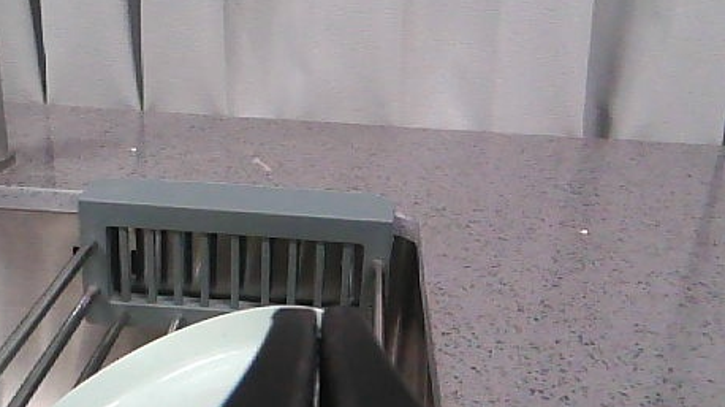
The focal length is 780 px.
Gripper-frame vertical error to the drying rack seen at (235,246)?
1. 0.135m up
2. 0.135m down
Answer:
2
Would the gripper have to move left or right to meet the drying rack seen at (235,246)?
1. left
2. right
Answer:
1
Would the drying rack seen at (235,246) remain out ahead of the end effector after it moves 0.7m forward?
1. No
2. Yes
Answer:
1
